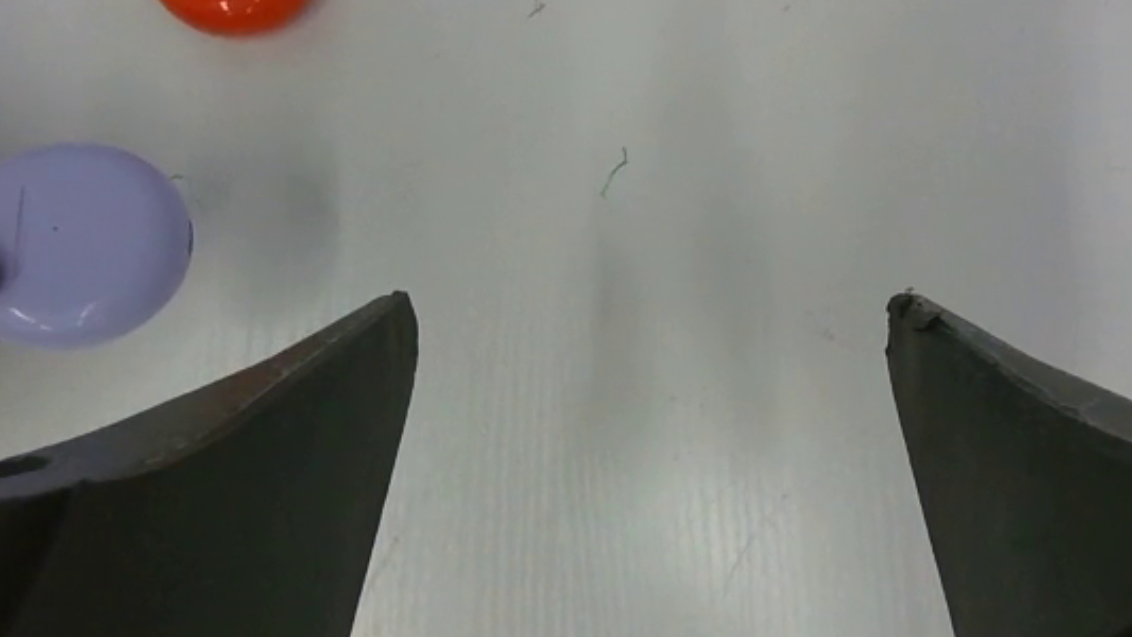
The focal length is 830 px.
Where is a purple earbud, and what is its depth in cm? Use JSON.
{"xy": [88, 230], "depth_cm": 17.8}
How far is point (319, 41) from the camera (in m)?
0.258
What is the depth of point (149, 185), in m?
0.185
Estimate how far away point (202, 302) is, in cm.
24.5
